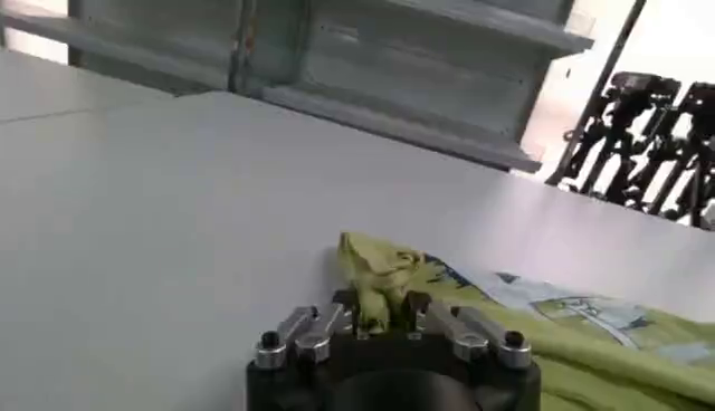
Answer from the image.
**Question:** Need the camera-distance difference: the spot at (389,48) minus the spot at (165,361). (Unit: mm)
**Answer:** 1231 millimeters.

**Question:** Could you work out the distance between the spot at (389,48) and the spot at (25,147)? (Unit: mm)
**Answer:** 1289 millimeters.

**Question:** How far is the spot at (365,54) away from the spot at (420,154)? (Unit: mm)
**Answer:** 952 millimeters.

**Question:** How much farther into the scene does the spot at (420,154) lie than the spot at (272,249)? (Unit: mm)
**Answer:** 350 millimeters.

